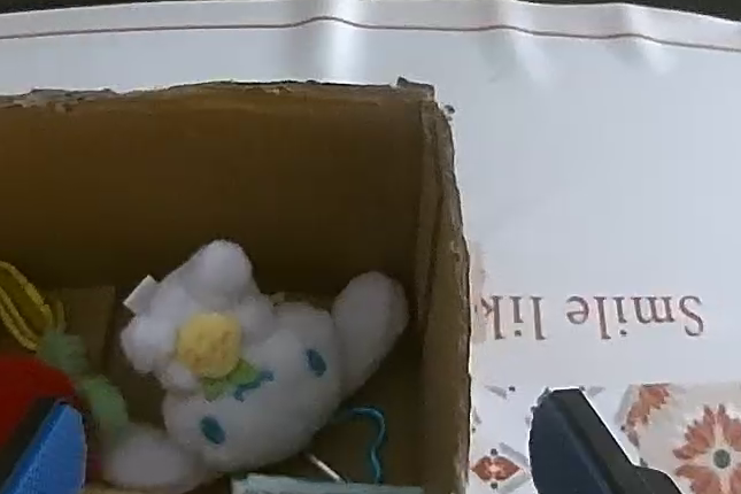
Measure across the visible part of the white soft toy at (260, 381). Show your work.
Real size ≈ 9.1 cm
Endpoints: (125, 354), (345, 398)
Size in the image = √((345 − 125)² + (398 − 354)²) = 224 px
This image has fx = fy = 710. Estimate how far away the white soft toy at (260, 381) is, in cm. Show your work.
Depth = focal length × real size / size in the image = 710 × 9.1 / 224 = 28.8 cm
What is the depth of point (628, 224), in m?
0.37
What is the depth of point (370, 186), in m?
0.28
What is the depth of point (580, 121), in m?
0.42
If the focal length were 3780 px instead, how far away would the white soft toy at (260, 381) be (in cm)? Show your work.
Depth = focal length × real size / size in the image = 3780 × 9.1 / 224 = 153.6 cm
